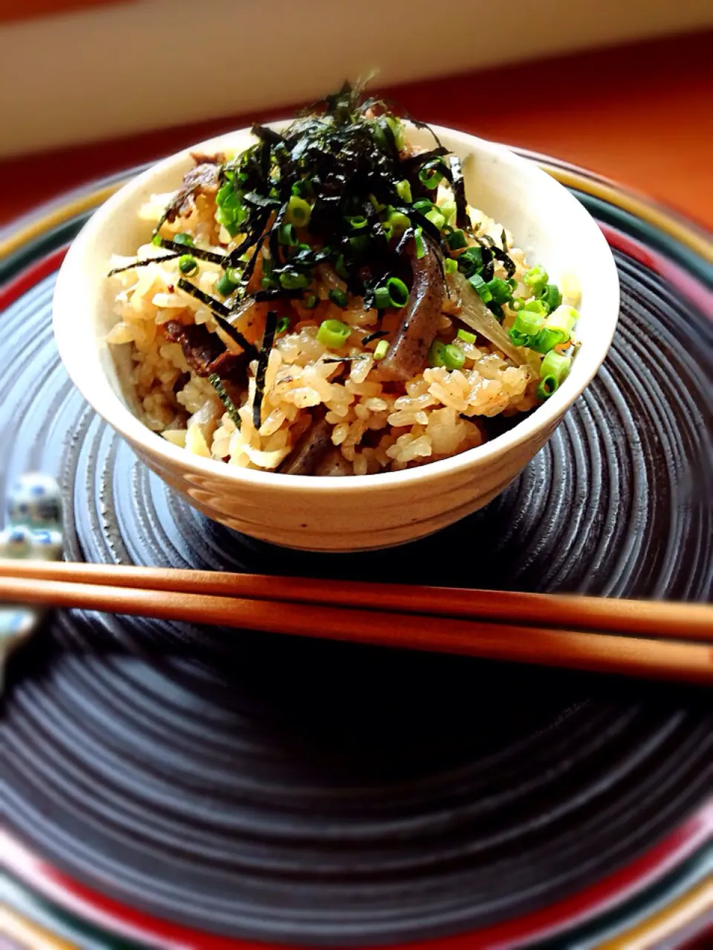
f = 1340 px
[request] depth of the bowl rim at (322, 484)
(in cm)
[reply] approx. 25.3 centimeters
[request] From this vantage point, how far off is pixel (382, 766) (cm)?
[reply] approx. 25.8 centimeters
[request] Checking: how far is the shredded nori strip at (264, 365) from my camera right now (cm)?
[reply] approx. 27.9 centimeters
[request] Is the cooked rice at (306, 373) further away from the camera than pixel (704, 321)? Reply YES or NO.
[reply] NO
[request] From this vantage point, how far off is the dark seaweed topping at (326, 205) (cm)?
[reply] approx. 28.7 centimeters
